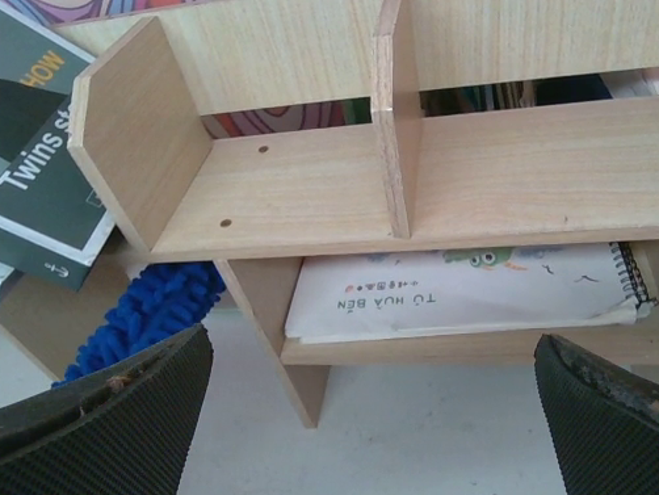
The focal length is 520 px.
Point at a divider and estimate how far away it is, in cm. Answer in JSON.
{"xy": [395, 91], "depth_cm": 27.5}
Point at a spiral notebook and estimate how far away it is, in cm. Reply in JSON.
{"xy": [488, 289], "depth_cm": 42.7}
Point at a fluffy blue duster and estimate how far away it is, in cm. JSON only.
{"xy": [171, 296], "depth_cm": 39.4}
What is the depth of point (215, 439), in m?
0.54
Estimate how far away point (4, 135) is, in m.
0.33
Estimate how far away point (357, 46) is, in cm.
37.6
